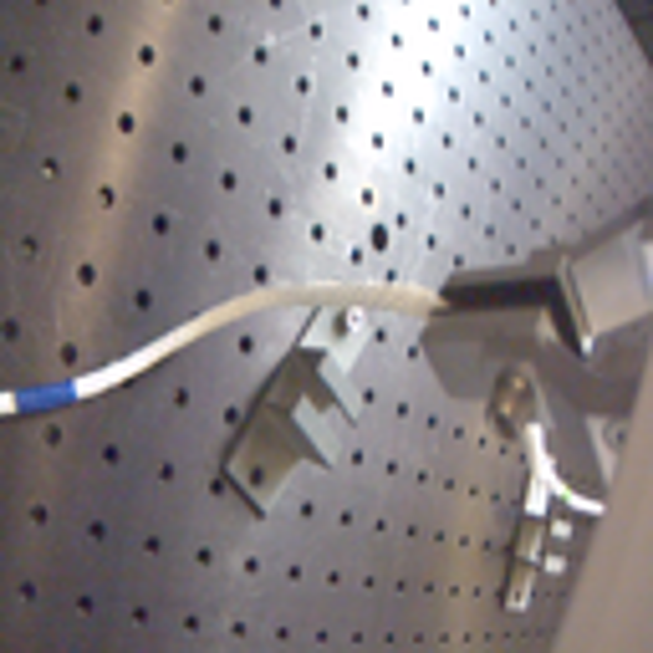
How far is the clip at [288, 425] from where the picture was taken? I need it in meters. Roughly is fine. 0.23 meters
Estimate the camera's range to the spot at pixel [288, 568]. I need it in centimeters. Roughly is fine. 25 centimeters
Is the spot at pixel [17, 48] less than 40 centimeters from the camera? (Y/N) Y
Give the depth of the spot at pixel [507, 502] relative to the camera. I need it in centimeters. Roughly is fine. 35 centimeters
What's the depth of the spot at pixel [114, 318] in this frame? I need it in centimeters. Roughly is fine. 20 centimeters
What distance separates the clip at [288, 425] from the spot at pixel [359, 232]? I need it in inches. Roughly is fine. 3 inches
